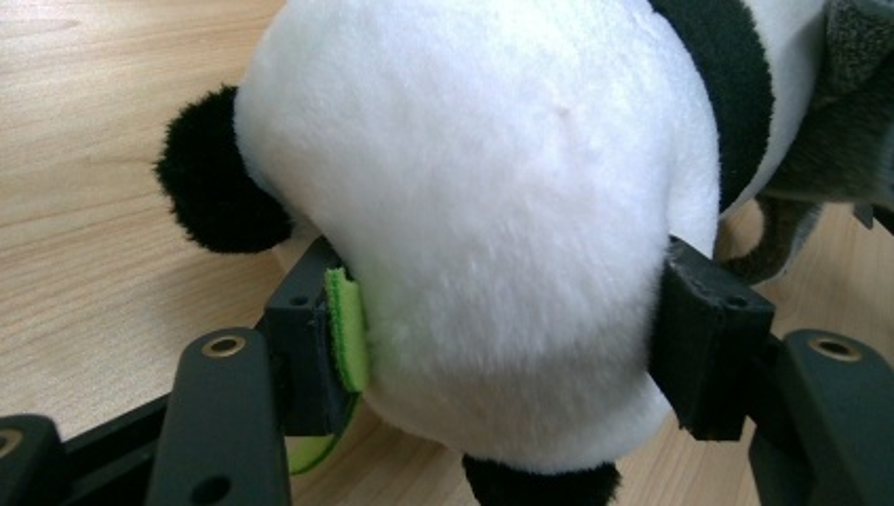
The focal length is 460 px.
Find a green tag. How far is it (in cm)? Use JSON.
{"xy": [348, 329], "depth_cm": 7.6}
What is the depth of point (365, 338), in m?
0.08
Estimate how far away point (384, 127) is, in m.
0.08
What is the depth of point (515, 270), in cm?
7.0
